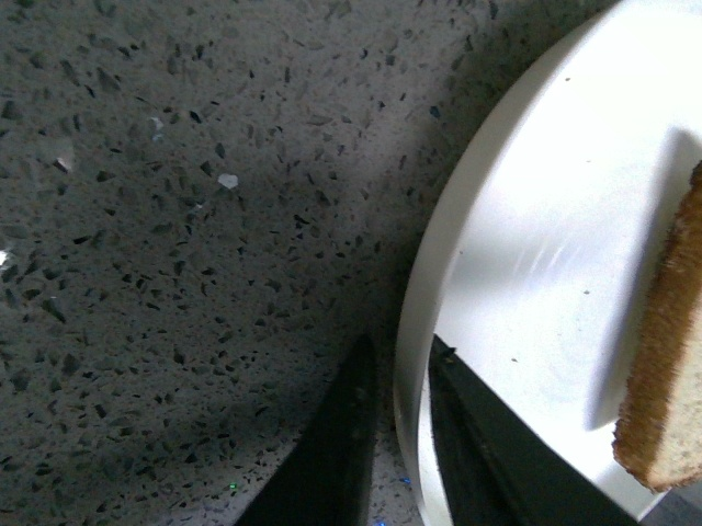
Find the distance between pixel [188, 398] and pixel [558, 114].
A: 70.6 centimetres B: 37.1 centimetres C: 10.2 centimetres D: 19.5 centimetres
C
Is pixel [676, 152] more distant from the camera than 20 centimetres?
A: No B: Yes
A
Which one is closer up, pixel [459, 231] or pixel [505, 286]?
A: pixel [505, 286] B: pixel [459, 231]
B
I want the one farther from the camera, pixel [558, 114] or pixel [237, 219].
A: pixel [558, 114] B: pixel [237, 219]
A
